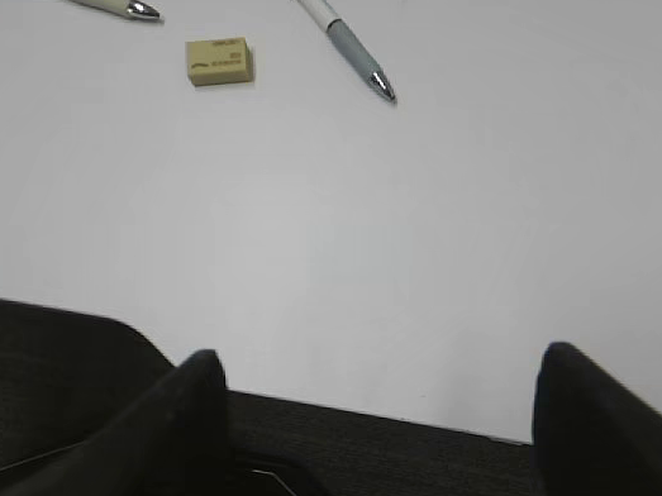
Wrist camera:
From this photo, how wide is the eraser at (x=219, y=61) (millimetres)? 23 mm
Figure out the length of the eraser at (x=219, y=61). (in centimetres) 3.3 cm
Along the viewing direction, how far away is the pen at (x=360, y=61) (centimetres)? 33.5 cm
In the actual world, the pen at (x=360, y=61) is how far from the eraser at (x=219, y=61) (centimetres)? 7.5 cm
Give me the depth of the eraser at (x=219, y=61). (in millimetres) 333 mm
